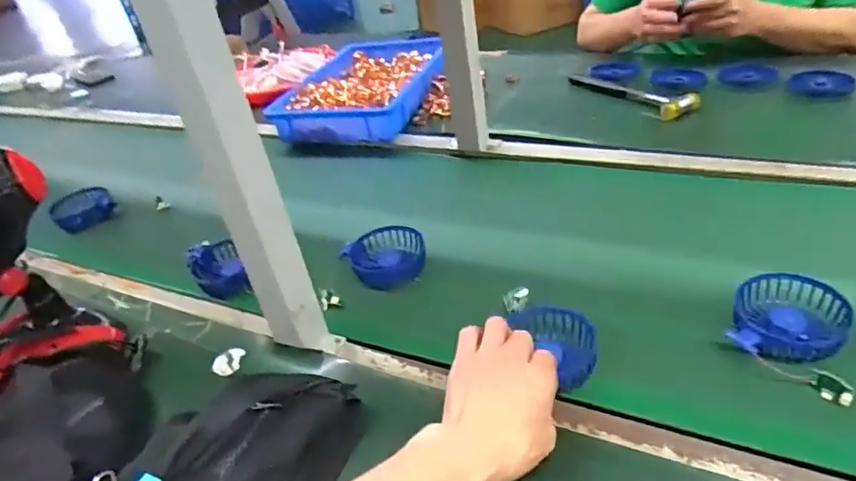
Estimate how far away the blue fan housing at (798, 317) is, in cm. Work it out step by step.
Edge pixels: (732, 317), (853, 317)
Real size ≈ 10.5 cm
Size in pixels = 853 - 732 = 121 px
Focal length ≈ 580 px
Distance from the camera = focal length * real size / size in pixels = 580 * 10.5 / 121 = 50.3 cm
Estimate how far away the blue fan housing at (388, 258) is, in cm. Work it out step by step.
Edge pixels: (339, 256), (426, 256)
Real size ≈ 10.0 cm
Size in pixels = 426 - 339 = 87 px
Distance from the camera = focal length * real size / size in pixels = 580 * 10.0 / 87 = 66.7 cm
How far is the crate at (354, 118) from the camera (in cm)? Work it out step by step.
Edge pixels: (266, 106), (426, 95)
Real size ≈ 30.2 cm
Size in pixels = sqrt((426 - 266)^2 + (106 - 95)^2) = 160 px
Distance from the camera = focal length * real size / size in pixels = 580 * 30.2 / 160 = 109.5 cm
